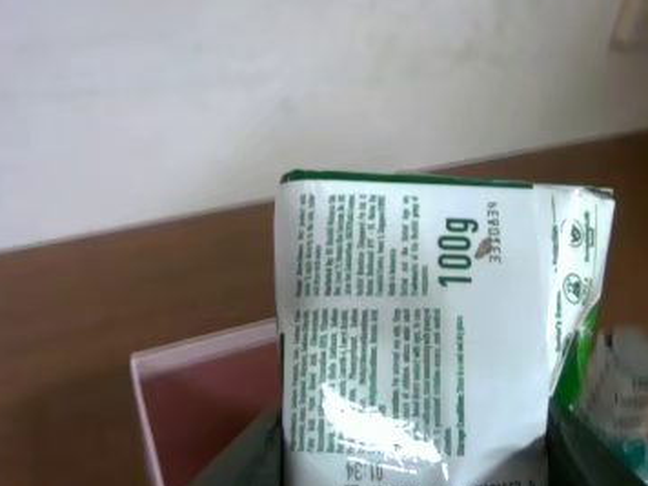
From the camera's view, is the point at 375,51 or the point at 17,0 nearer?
the point at 17,0

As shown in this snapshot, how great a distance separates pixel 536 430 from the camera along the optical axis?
3.24 inches

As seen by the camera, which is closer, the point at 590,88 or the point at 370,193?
the point at 370,193

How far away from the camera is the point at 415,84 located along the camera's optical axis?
583 mm

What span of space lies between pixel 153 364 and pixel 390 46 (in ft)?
1.21

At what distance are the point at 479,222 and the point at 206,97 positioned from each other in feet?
1.47

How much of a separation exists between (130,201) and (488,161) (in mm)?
394

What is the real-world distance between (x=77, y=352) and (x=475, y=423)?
394 mm

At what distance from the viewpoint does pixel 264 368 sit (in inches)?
13.49

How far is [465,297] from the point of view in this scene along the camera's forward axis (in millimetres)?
85

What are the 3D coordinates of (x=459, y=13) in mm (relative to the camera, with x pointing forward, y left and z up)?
(555, -131, 223)

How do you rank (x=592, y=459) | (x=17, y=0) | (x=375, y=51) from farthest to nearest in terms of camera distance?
(x=375, y=51)
(x=17, y=0)
(x=592, y=459)

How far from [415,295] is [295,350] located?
19mm

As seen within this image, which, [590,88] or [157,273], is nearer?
[157,273]

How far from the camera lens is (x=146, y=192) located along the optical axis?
0.53 m

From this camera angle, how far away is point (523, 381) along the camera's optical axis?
0.272ft

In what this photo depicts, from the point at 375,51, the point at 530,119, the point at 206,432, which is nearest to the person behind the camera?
the point at 206,432

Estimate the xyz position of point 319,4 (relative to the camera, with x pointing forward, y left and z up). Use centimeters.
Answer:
(49.3, 0.3, 19.8)

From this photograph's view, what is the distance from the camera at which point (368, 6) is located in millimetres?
512

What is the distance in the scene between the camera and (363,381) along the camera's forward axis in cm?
8.5

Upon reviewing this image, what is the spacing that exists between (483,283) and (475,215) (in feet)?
0.03

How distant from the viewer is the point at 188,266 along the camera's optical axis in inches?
19.83

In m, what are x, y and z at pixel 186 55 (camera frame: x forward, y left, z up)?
(0.476, 0.104, 0.145)
